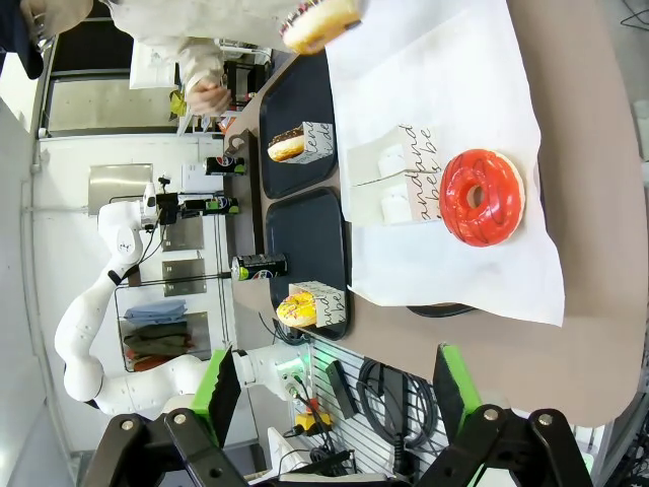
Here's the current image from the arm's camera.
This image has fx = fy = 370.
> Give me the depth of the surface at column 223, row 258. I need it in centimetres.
359.7 cm
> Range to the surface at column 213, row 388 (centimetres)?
10.6 cm
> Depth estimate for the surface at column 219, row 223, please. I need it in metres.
3.572 m
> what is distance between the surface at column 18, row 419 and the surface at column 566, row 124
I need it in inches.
135.5 in
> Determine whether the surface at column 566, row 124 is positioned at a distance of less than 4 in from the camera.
nope
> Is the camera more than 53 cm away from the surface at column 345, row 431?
yep
